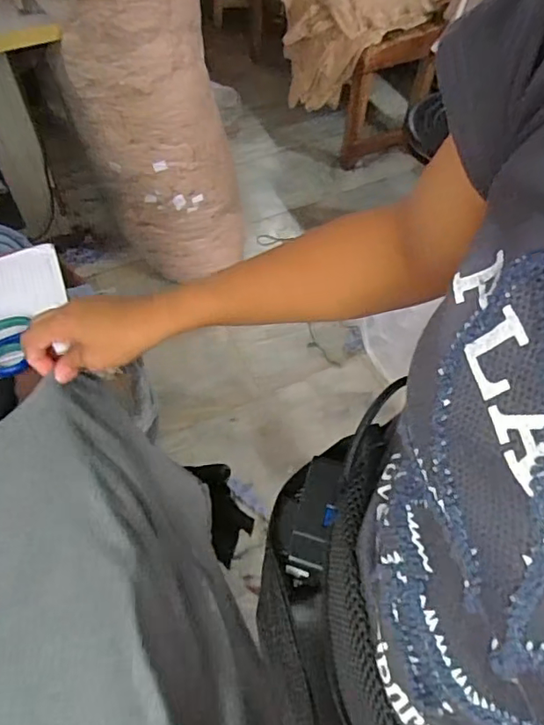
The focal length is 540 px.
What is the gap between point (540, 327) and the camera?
184 mm

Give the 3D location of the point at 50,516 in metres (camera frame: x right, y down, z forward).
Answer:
(-0.171, 0.116, 0.426)

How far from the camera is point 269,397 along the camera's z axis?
148.3 cm

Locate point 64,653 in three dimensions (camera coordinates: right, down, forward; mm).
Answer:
(-144, 199, 390)

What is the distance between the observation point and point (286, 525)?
0.39 metres

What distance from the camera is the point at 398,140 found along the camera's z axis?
192.5 centimetres

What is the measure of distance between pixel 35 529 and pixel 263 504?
968mm

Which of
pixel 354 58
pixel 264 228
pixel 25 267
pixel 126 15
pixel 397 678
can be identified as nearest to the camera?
pixel 397 678

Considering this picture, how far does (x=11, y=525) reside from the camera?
42.2 cm

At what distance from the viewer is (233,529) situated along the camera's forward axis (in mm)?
1190

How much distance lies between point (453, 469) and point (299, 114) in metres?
2.08

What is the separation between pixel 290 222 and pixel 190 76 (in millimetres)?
727

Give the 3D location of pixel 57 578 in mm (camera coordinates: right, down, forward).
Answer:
(-159, 157, 412)

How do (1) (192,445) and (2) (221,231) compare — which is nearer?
(1) (192,445)

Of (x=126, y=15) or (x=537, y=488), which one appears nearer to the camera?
(x=537, y=488)

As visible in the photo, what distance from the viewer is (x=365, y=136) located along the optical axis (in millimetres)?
1998

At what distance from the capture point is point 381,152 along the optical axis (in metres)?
1.97

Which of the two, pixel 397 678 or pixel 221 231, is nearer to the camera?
pixel 397 678

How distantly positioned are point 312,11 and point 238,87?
488 mm

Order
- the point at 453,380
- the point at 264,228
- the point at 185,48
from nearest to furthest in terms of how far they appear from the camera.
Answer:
the point at 453,380
the point at 185,48
the point at 264,228

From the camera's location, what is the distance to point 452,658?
255 mm

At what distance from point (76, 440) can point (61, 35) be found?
3.423 feet

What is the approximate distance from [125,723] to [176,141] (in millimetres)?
1196
